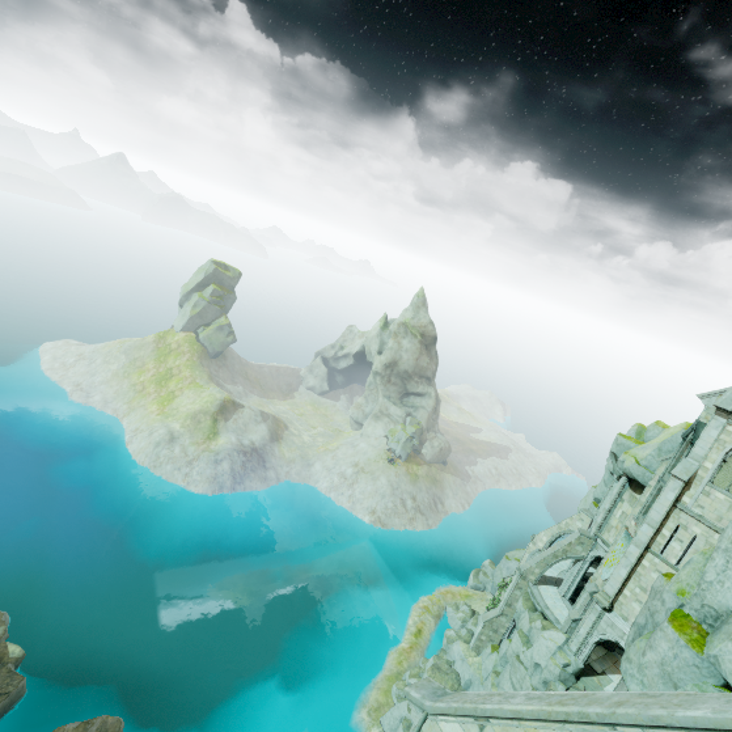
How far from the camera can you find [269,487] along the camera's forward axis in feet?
209

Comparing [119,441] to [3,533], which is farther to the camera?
[119,441]

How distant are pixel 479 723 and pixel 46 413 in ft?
255

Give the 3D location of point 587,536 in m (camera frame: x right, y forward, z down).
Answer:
(19.06, 35.59, 14.74)

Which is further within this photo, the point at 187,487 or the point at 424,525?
the point at 424,525

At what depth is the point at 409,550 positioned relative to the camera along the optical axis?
62.9 m

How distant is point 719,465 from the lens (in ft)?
79.8

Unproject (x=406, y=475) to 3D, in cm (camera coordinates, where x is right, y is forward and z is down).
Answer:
(683, 6999, 1864)

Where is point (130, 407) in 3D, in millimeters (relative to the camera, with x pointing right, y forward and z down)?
(-38622, 69138, 7034)

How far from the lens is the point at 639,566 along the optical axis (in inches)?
1061

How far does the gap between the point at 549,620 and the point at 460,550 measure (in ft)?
113

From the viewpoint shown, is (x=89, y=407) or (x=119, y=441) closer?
(x=119, y=441)

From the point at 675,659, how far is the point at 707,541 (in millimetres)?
19916

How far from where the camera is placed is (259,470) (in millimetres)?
64293

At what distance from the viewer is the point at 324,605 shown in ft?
168

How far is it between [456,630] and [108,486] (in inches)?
1925

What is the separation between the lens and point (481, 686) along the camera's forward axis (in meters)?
36.9

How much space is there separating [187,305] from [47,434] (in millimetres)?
30711

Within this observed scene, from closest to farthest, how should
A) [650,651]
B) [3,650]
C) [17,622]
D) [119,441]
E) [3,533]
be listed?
[650,651], [3,650], [17,622], [3,533], [119,441]

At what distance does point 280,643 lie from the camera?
1790 inches

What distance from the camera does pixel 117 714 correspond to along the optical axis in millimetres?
34079

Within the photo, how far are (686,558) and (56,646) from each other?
55179 millimetres

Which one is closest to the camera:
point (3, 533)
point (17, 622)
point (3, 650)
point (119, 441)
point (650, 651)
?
point (650, 651)
